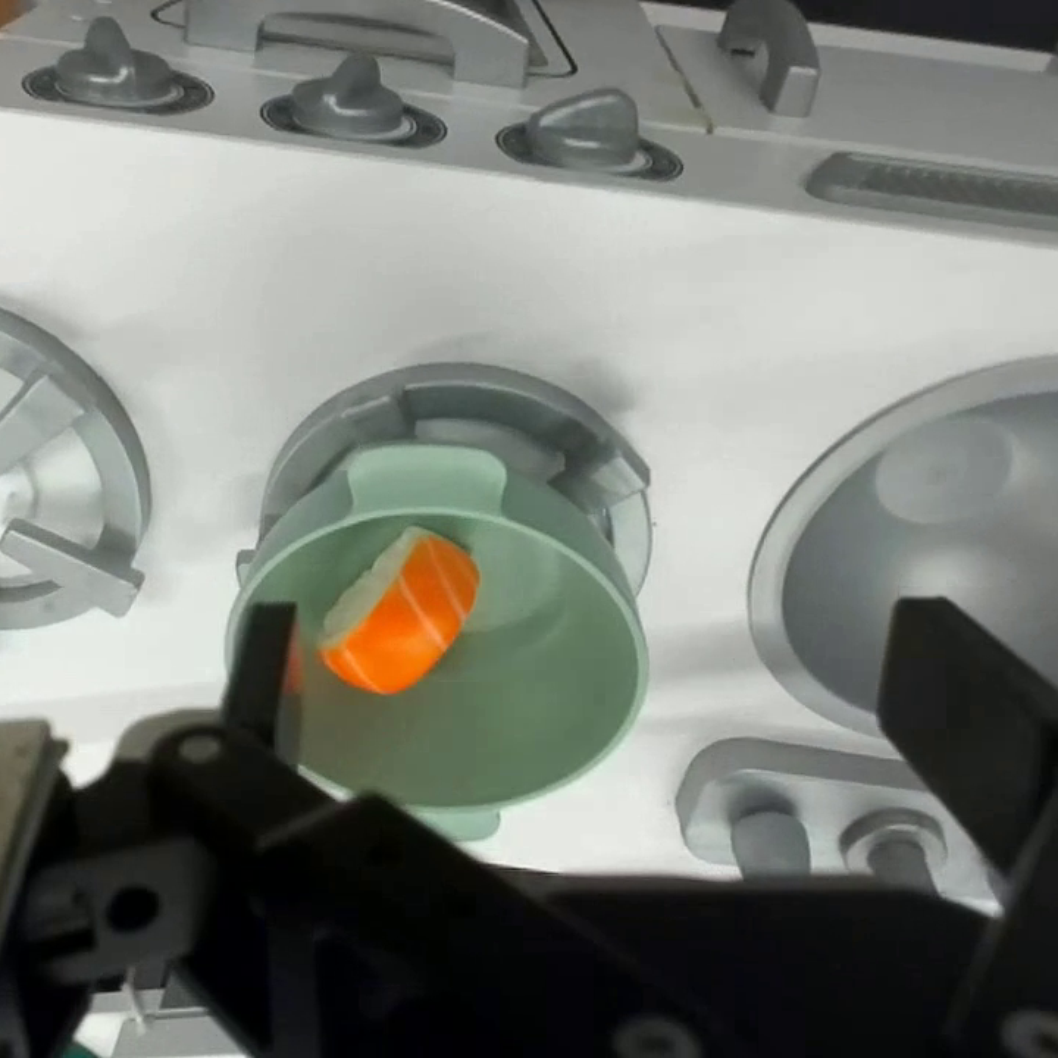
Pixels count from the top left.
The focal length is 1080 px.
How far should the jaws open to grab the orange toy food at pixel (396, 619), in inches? I'd put it at 1.4 inches.
